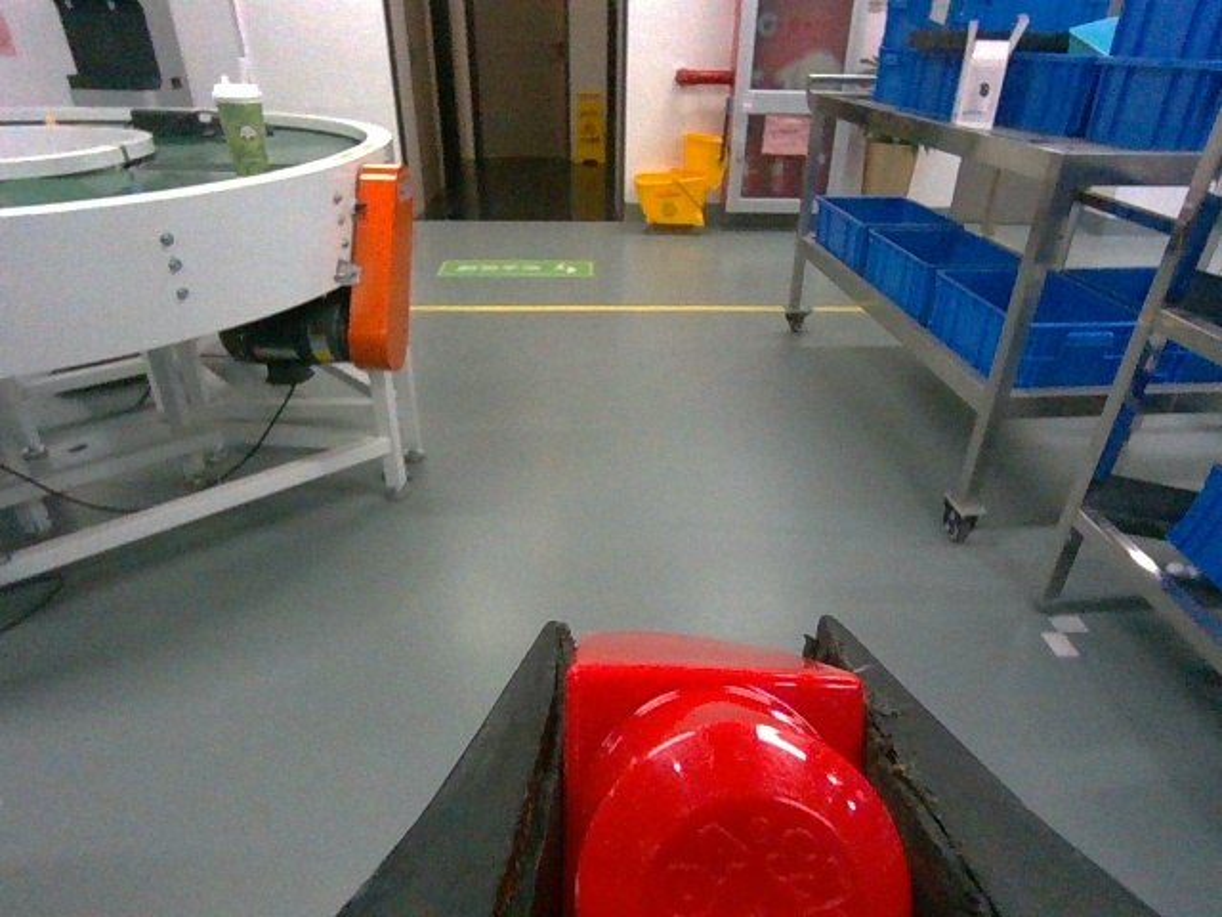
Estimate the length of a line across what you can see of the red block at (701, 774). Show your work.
Physical size ≈ 2.6 cm
Edges: (566, 774), (862, 774)
Size in pixels = 862 - 566 = 296 px
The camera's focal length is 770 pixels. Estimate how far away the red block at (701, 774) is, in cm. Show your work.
Distance = focal length × physical size / size in pixels = 770 × 2.6 / 296 = 6.8 cm
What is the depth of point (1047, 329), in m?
1.669
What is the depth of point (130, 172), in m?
1.644
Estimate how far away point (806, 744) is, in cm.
6.7
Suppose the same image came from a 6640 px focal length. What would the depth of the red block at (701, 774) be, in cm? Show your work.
Distance = focal length × physical size / size in pixels = 6640 × 2.6 / 296 = 58.3 cm
